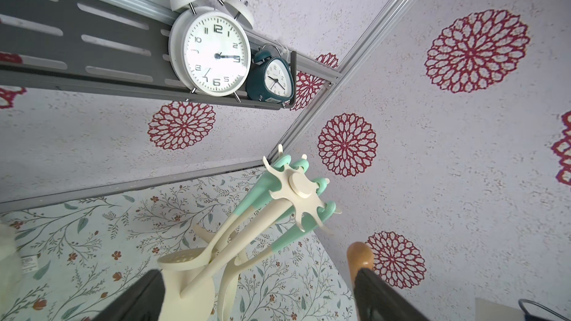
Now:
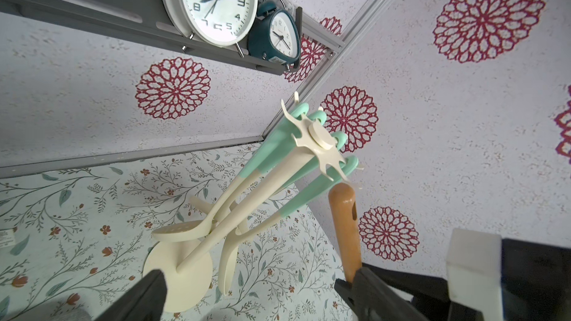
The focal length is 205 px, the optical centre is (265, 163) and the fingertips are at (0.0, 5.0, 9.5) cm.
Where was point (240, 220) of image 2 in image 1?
[239, 250]
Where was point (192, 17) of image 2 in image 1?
[194, 76]
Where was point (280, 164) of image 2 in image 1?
[268, 206]
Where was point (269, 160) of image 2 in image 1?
[259, 200]
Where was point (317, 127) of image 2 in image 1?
[296, 178]
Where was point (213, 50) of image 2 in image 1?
[213, 99]
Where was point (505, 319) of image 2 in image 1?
out of view
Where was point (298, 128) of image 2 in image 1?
[279, 179]
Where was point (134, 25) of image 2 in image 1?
[144, 86]
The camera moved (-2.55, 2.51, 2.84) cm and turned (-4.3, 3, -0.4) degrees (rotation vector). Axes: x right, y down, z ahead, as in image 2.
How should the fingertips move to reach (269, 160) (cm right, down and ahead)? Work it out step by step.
Match in image 1: (259, 200)
Lens distortion: small, but non-square pixels can throw off triangulation
Estimated depth ≈ 22.6 cm
Right of the camera = (x − centre x) × depth / focal length = (269 − 265) × 22.6 / 205 = 0.4 cm
Down from the camera = (y − centre y) × depth / focal length = (160 − 163) × 22.6 / 205 = -0.3 cm
From the fingertips = (right, down, depth) − fingertips = (0.4, -0.3, 22.6) − (0.0, 5.0, 9.5) = (0.4, -5.3, 13.1) cm
Would closing now pinch that exact spot? no
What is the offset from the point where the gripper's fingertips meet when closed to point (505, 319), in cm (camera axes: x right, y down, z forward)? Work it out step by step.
Match in image 1: out of view, so can't triangulate
Estimated depth ≈ 11.4 cm
Right of the camera ≈ 13.4 cm
Down from the camera ≈ 8.1 cm
From the fingertips = (right, down, depth) − fingertips = (13.4, 8.1, 11.4) − (0.0, 5.0, 9.5) = (13.4, 3.1, 1.9) cm
Would closing now pinch that exact spot? no
